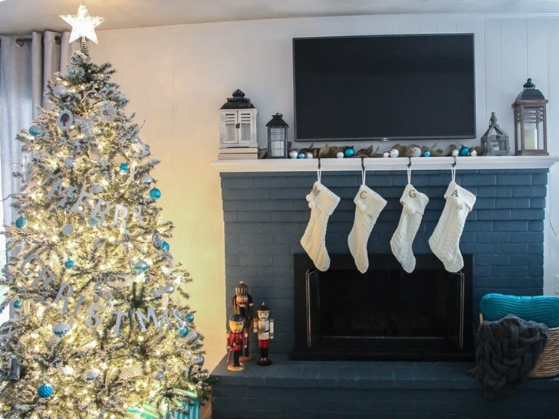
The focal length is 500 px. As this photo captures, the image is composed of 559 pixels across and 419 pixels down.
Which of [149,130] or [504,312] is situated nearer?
[504,312]

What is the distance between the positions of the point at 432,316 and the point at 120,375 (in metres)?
1.75

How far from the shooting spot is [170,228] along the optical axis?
2425 mm

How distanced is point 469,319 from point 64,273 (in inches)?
83.5

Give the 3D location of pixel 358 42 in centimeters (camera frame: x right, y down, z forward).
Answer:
(46, -97, 291)

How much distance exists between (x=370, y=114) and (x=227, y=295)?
1.34 metres

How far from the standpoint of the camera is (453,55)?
2.88 meters

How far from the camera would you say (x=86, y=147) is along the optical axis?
2219 millimetres

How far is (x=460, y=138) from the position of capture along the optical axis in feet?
9.52

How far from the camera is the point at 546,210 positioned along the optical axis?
296cm

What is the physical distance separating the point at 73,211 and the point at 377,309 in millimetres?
1754

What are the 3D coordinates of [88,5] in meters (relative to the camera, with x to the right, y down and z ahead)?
(-1.03, -1.10, 2.72)

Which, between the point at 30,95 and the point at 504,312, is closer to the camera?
the point at 504,312

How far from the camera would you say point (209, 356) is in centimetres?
312

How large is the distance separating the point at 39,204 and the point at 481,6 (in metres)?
2.54

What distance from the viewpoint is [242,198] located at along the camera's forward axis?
2923 mm

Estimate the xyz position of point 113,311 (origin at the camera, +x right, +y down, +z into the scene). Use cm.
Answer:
(-73, 45, 221)

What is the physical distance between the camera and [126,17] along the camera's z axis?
2.94 metres

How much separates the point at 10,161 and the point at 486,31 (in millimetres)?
2947

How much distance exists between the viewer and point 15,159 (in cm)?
304

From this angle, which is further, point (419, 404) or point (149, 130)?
point (149, 130)
